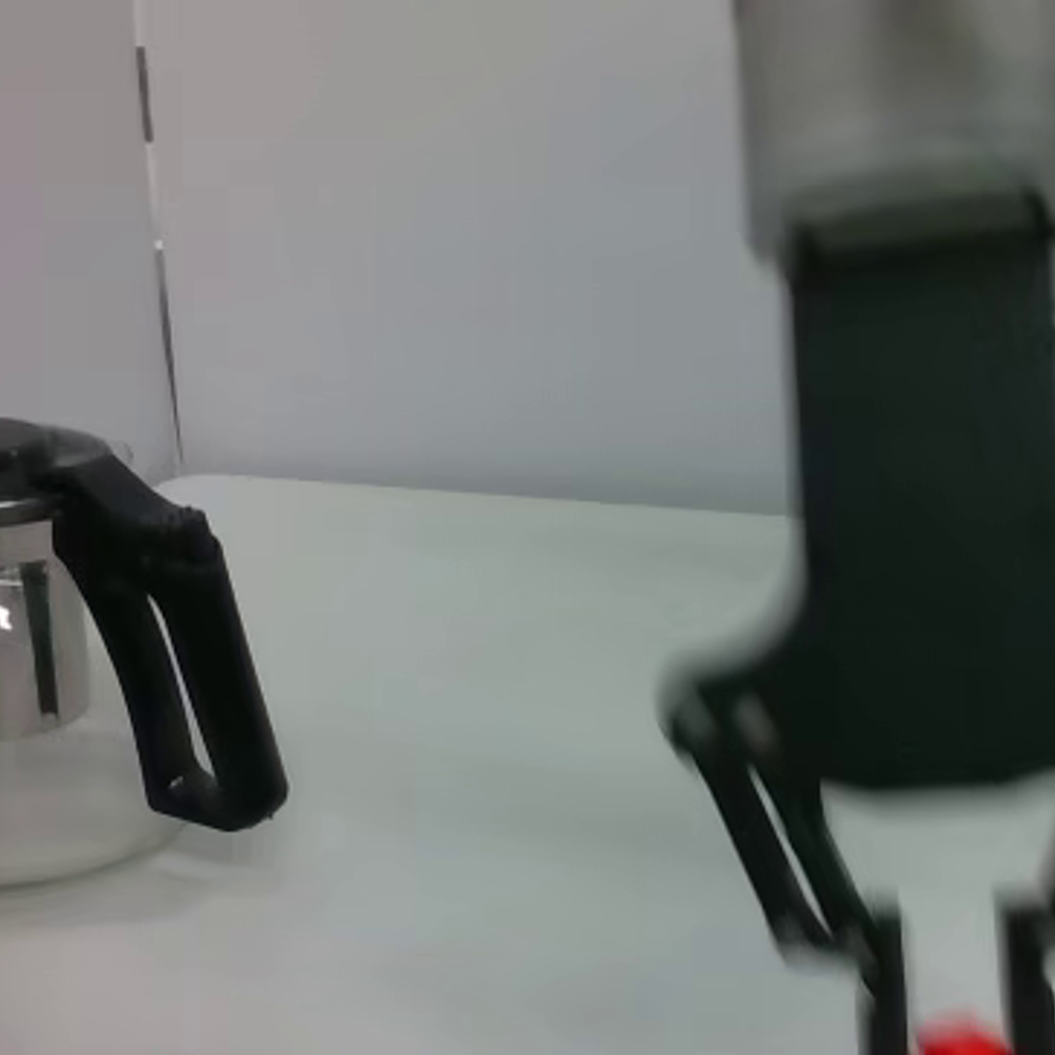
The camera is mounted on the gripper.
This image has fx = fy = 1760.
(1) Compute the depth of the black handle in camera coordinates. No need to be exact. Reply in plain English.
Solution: The depth is 46 cm.
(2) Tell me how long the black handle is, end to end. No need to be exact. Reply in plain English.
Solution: 11 cm or so.
